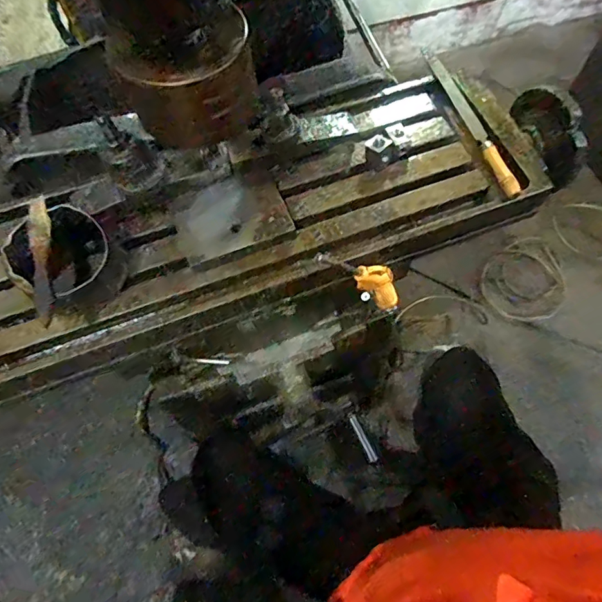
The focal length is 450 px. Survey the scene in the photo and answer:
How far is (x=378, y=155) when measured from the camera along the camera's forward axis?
0.564 m

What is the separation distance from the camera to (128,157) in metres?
0.518

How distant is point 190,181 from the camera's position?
549 mm

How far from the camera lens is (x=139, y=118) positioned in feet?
1.690

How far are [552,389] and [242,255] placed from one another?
3.938 ft

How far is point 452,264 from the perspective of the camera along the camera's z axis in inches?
56.06

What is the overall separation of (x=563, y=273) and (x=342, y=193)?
1.201 m

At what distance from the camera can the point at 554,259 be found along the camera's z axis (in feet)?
4.851

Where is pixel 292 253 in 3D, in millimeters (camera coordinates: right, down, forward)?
(-9, -56, 530)

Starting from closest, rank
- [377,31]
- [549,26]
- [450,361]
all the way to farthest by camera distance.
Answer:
[450,361], [377,31], [549,26]

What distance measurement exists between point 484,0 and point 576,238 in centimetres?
107.1

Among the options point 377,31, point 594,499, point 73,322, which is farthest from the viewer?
point 377,31

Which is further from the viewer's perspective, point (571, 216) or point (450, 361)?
point (571, 216)

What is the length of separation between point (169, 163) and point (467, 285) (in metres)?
1.118

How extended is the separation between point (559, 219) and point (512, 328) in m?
0.461

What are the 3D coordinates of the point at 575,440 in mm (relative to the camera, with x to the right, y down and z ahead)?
(806, 408, 1255)

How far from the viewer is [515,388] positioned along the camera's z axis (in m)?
1.333

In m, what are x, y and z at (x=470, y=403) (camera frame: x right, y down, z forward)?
(0.265, 0.160, 0.679)

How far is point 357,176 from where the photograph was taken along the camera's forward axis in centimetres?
57.0

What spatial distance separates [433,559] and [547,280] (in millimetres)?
1234

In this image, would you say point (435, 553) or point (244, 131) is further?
point (244, 131)

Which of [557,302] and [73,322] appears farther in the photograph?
[557,302]

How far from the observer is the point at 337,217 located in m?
0.536
